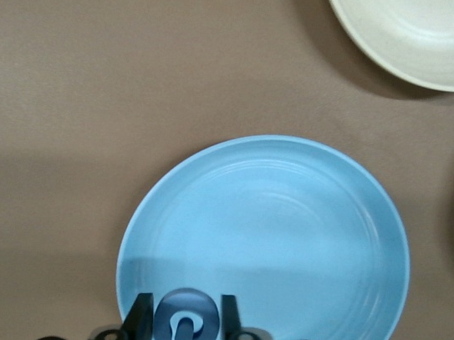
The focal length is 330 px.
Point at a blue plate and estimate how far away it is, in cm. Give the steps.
Location: (272, 220)
Endpoints: (117, 284), (405, 237)
Apparent size = √((405 − 117)² + (284 − 237)²) = 292 px
True size ≈ 19.3 cm
Distance = focal length × true size ÷ apparent size = 330 × 19.3 ÷ 292 = 21.8 cm
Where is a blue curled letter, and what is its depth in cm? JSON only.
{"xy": [184, 300], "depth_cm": 15.0}
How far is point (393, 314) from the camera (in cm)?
22.4
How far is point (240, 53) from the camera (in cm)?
21.5
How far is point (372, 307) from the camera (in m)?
0.235
